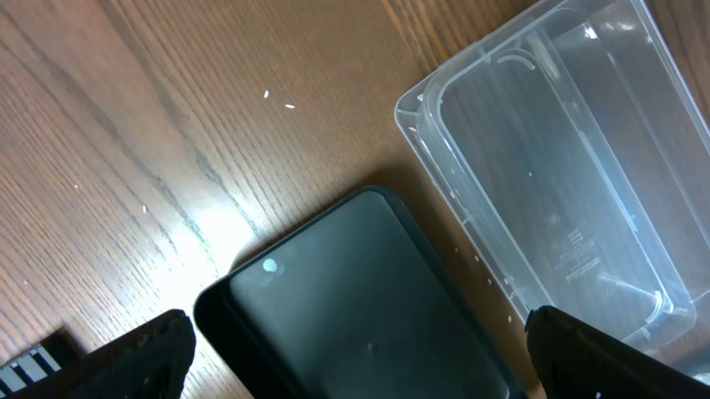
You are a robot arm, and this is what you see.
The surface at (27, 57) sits twenty-eight centimetres from the camera.
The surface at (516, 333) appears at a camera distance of thirty-four centimetres.
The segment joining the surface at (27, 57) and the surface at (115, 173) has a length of eleven centimetres.
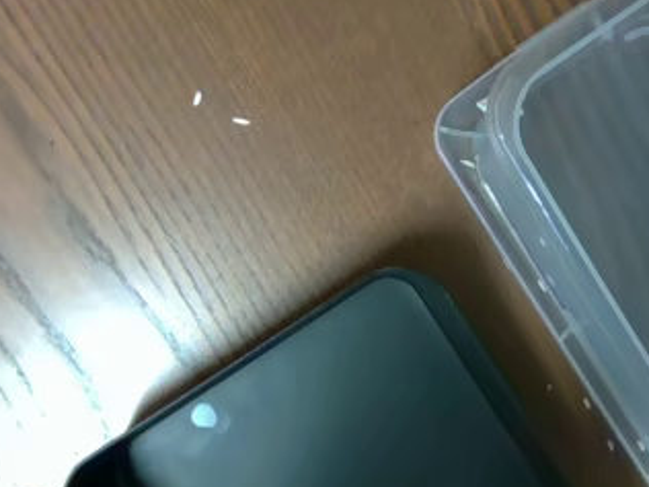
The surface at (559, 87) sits thirty centimetres from the camera.
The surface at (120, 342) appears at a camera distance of thirty-two centimetres.
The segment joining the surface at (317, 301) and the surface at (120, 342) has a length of nine centimetres.
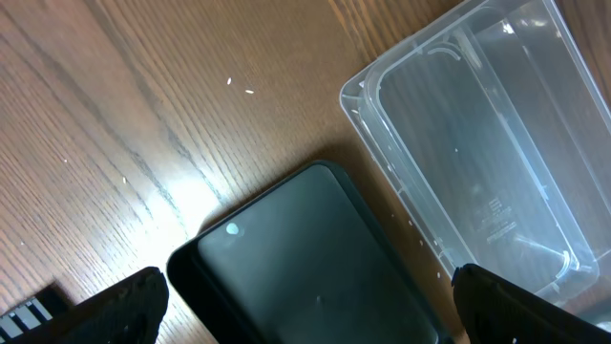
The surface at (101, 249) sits thirty-two centimetres from the camera.
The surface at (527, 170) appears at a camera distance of thirty-two centimetres.
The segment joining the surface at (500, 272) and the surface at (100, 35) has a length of forty-seven centimetres.
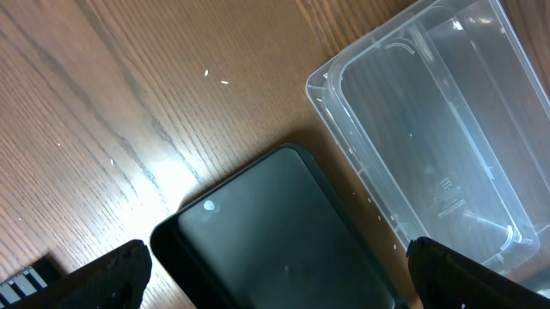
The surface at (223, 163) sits thirty-one centimetres from the camera.
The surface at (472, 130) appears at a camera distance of thirty-two centimetres.
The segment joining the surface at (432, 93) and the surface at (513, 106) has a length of ten centimetres.
